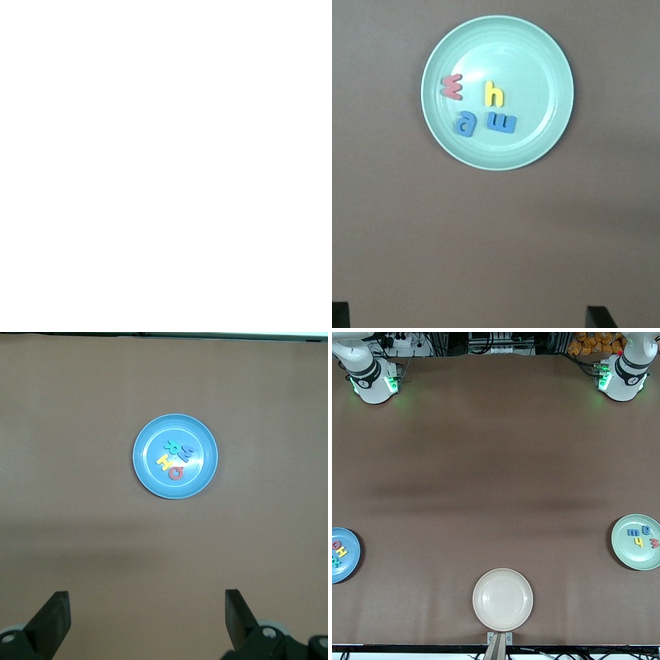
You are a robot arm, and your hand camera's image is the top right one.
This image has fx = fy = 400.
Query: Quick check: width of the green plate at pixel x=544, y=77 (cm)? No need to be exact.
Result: ~20 centimeters.
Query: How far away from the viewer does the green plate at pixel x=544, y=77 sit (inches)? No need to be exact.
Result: ~21 inches.
